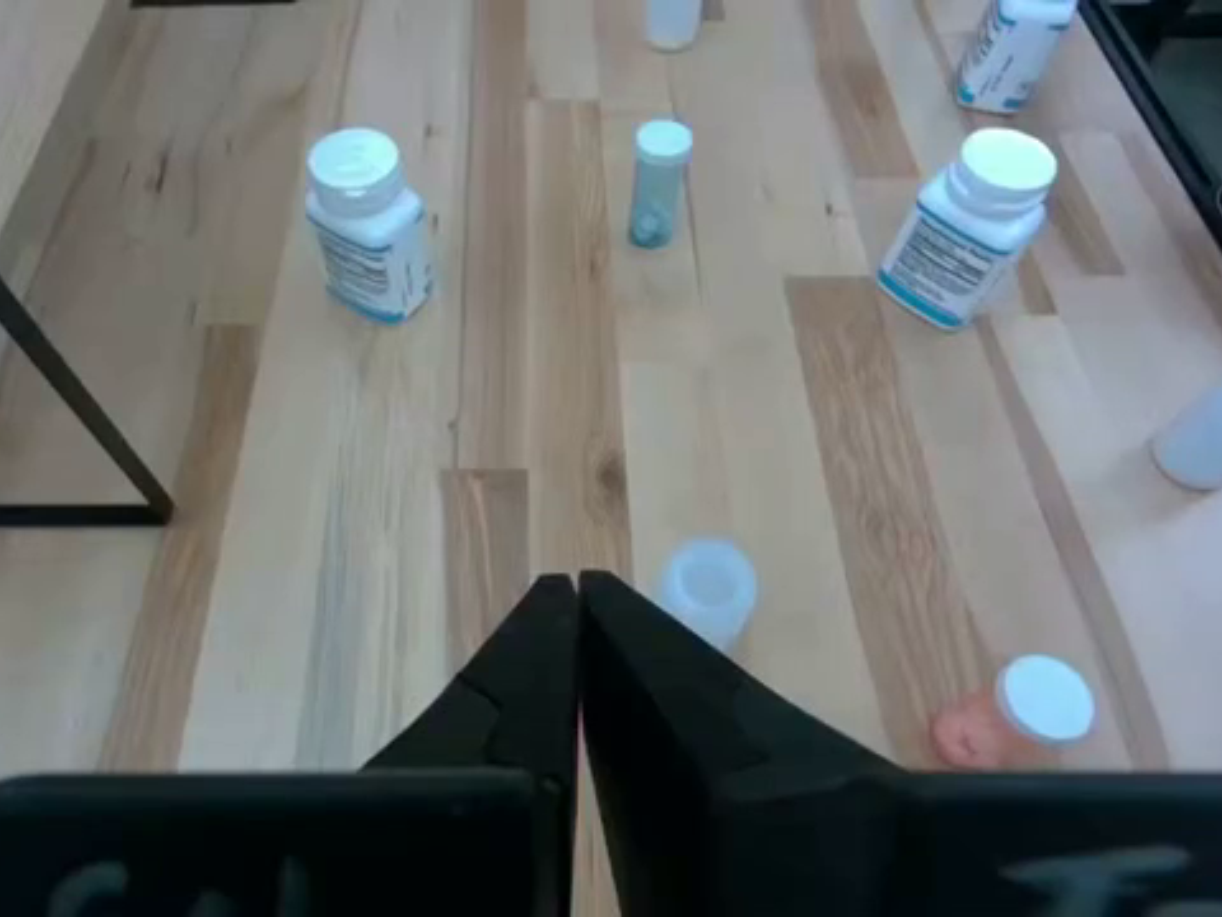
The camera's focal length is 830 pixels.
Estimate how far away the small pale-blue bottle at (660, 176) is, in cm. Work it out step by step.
True size ≈ 6.4 cm
Edges: (654, 248), (666, 122)
Size in the image = sqrt((666 - 654)^2 + (248 - 122)^2) = 127 px
Depth = focal length * true size / size in the image = 830 * 6.4 / 127 = 41.8 cm
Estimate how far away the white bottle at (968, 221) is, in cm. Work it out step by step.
True size ≈ 5.0 cm
Edges: (922, 190), (1018, 256)
Size in the image = sqrt((1018 - 922)^2 + (256 - 190)^2) = 116 px
Depth = focal length * true size / size in the image = 830 * 5.0 / 116 = 35.8 cm
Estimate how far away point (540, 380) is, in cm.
39.3
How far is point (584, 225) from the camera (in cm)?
44.4
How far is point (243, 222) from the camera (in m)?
0.449
